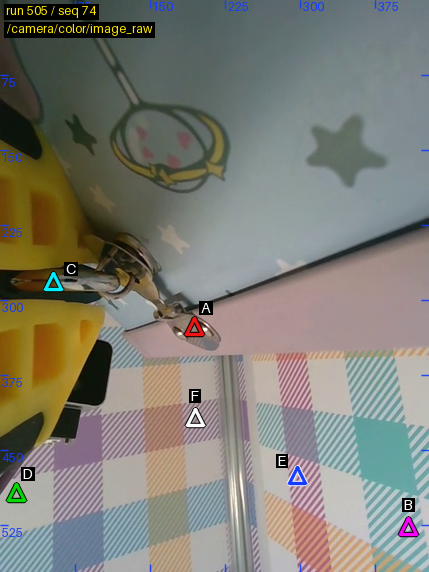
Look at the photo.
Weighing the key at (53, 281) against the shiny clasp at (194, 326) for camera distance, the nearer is the key.
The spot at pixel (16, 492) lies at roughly 611 millimetres from the camera.
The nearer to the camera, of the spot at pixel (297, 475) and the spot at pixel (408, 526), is the spot at pixel (408, 526).
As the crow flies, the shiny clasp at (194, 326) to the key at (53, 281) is 45 millimetres.
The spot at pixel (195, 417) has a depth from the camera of 795 millimetres.
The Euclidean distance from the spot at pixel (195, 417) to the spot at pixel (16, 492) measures 362 millimetres.
